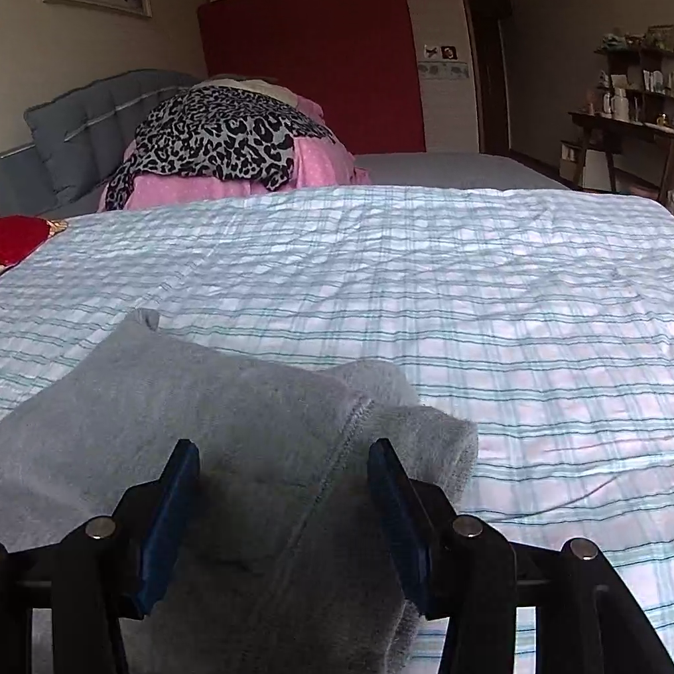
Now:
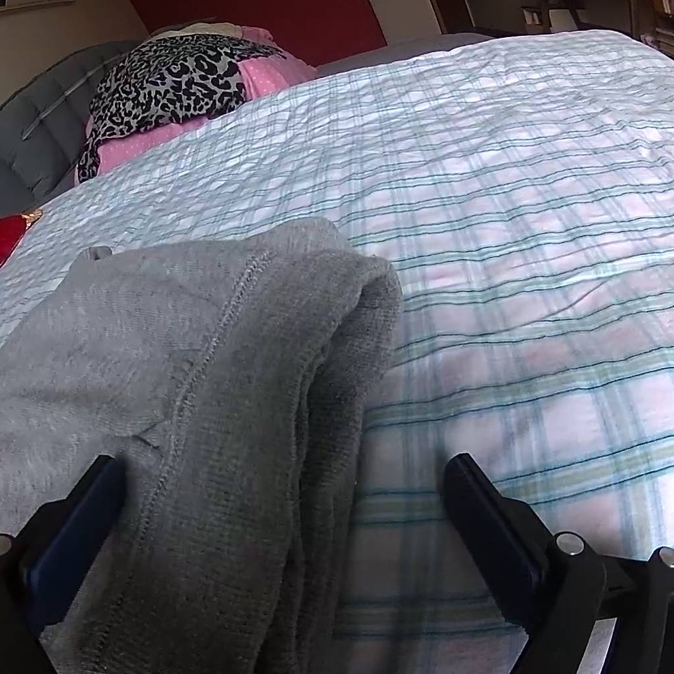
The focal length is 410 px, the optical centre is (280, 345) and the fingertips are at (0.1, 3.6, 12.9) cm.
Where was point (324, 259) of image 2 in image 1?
[426, 420]
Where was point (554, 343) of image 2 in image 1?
[572, 529]
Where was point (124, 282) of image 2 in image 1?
[226, 390]
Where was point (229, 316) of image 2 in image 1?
[337, 461]
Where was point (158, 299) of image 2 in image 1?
[264, 422]
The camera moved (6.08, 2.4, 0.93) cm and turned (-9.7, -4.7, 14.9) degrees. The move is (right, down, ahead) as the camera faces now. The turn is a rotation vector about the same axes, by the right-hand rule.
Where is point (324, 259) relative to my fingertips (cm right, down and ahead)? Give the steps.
In image 1: (426, 420)
Lens distortion: too large to triangulate
Depth ≈ 12.9 cm
Right of the camera = (x - centre x) · depth / focal length = (324 - 280) · 12.9 / 410 = 1.4 cm
Down from the camera = (y - centre y) · depth / focal length = (259 - 345) · 12.9 / 410 = -2.7 cm
Offset = (right, down, depth) - fingertips = (1.4, -2.7, 12.9) - (0.1, 3.6, 12.9) = (1.3, -6.3, 0.0) cm
Would closing now pinch that exact spot? no
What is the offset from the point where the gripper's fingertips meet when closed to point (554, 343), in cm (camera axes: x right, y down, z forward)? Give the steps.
In image 1: (572, 529)
Lens distortion: too large to triangulate
Depth ≈ 13.1 cm
Right of the camera ≈ 10.5 cm
Down from the camera ≈ -0.1 cm
Offset = (right, down, depth) - fingertips = (10.5, -0.1, 13.1) - (0.1, 3.6, 12.9) = (10.4, -3.7, 0.2) cm
Would closing now pinch that exact spot? no
